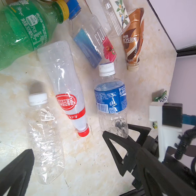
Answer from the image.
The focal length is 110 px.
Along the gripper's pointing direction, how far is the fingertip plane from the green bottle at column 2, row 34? 95 millimetres.
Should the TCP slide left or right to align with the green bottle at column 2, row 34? Left.
